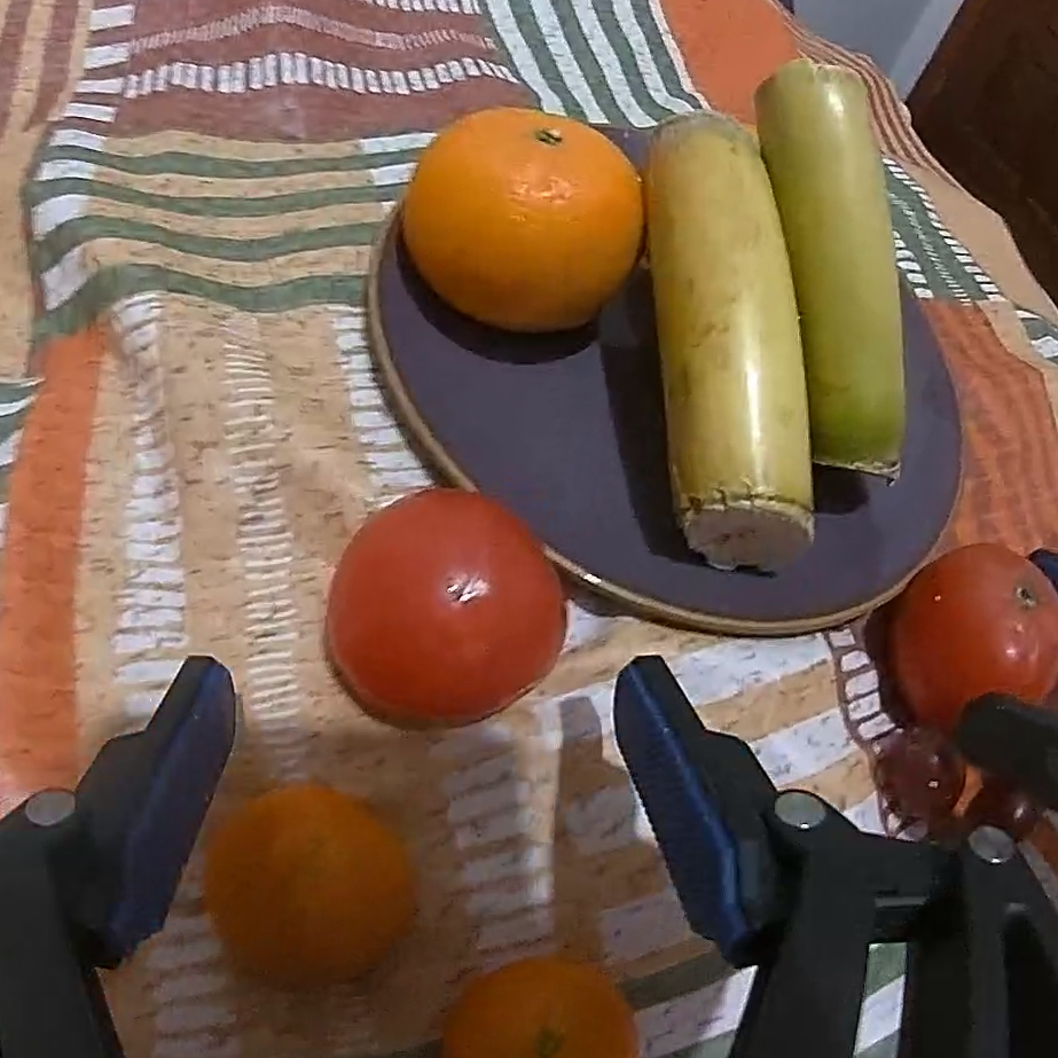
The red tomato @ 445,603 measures 0.045 m across.
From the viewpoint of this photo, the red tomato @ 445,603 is 0.118 m away.
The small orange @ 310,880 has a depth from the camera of 0.101 m.
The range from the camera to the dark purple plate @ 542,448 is 0.169 m.
